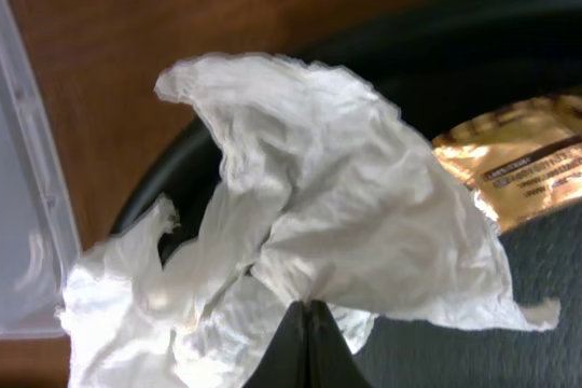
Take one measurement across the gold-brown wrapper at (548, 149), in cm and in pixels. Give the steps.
True size ~ 3.1 cm
Opposite edges: (530, 99), (569, 203)
Size in pixels = sqrt((569 - 530)**2 + (203 - 99)**2) = 111 px
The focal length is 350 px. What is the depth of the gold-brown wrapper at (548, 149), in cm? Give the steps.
Depth = focal length * true size / size in pixels = 350 * 3.1 / 111 = 9.8 cm
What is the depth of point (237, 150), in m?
0.116
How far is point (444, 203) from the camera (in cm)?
9.8
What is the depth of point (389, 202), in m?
0.101
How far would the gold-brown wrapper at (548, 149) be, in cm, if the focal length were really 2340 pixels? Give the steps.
Depth = focal length * true size / size in pixels = 2340 * 3.1 / 111 = 65.4 cm
